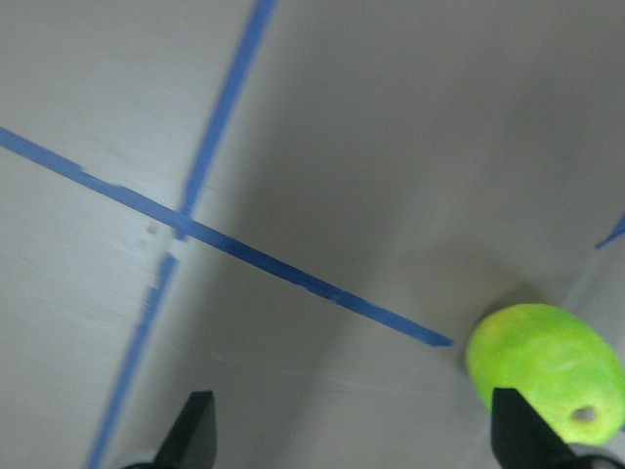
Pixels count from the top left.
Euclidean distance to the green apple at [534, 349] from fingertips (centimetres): 14
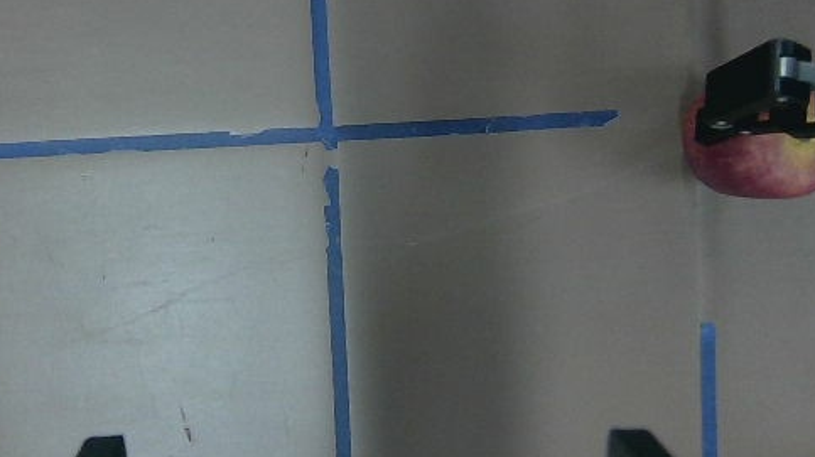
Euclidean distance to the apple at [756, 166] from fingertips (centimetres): 37
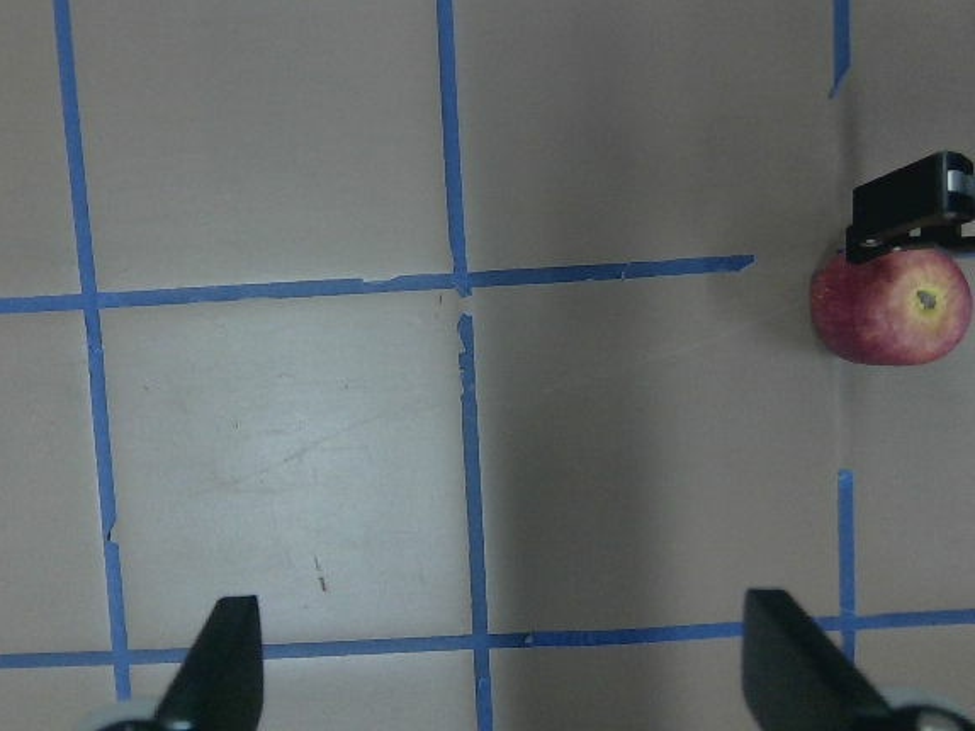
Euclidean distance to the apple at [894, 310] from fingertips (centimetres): 37
